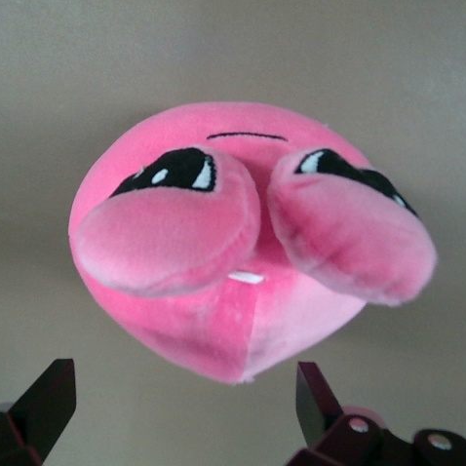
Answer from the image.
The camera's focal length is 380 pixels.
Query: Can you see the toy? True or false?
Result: True
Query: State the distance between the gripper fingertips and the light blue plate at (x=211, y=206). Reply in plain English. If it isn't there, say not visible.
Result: not visible
